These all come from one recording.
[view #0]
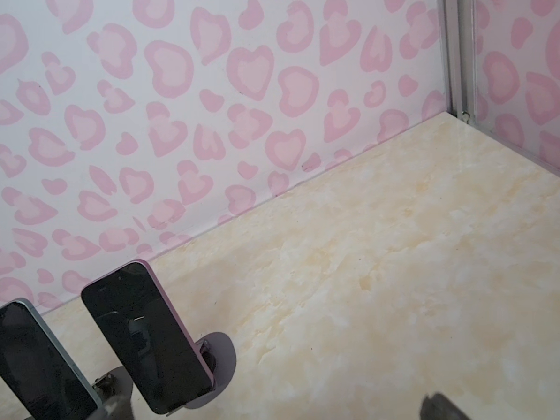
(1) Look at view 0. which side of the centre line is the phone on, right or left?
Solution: left
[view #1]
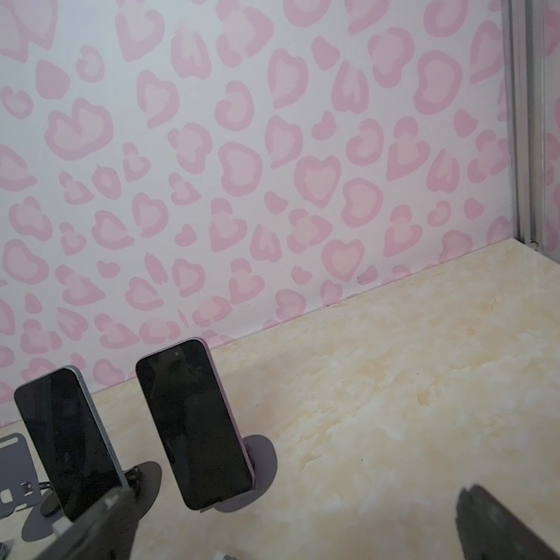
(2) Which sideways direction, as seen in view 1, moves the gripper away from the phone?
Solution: right
